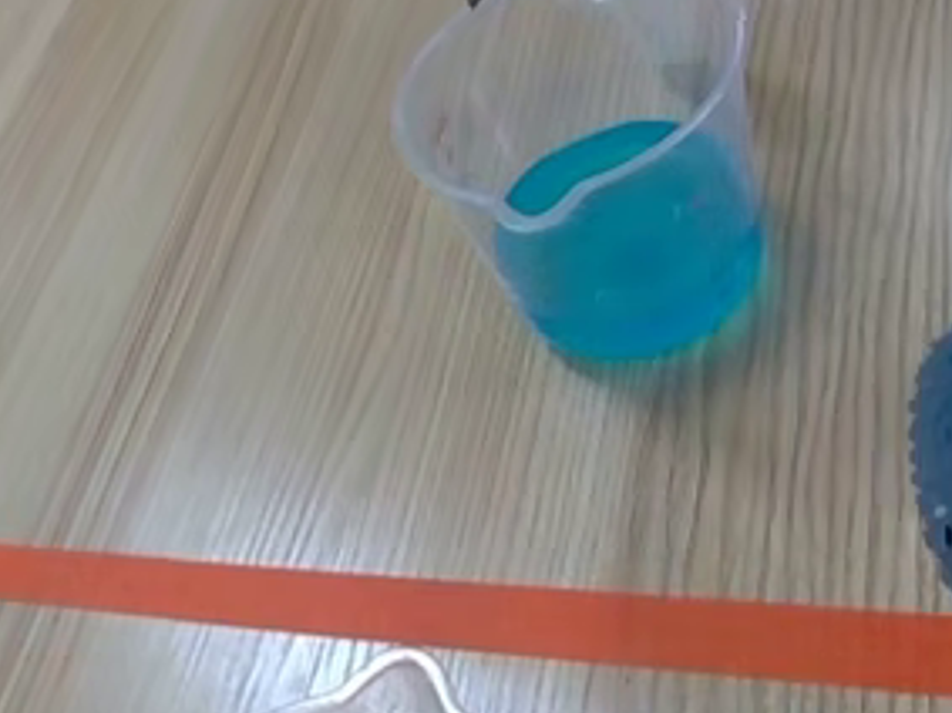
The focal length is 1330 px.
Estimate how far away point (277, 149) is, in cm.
52.0
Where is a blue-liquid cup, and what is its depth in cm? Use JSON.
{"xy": [570, 112], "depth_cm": 40.5}
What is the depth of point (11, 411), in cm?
49.0
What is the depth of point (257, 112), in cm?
54.0
